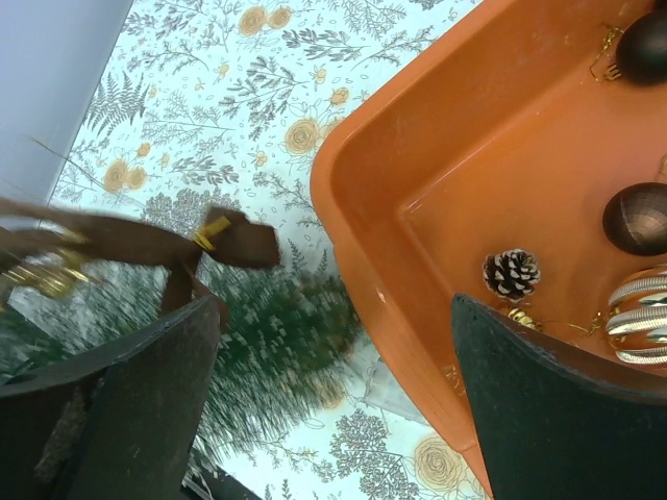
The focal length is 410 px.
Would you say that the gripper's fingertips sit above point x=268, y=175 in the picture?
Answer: No.
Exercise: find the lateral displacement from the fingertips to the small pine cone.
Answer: For the fingers to line up with the small pine cone, the hand should shift 4.8 in to the right.
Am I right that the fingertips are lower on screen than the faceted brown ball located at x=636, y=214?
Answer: Yes.
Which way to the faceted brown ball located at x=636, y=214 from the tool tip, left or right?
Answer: Aligning the TCP with the faceted brown ball located at x=636, y=214 requires a shift to the right.
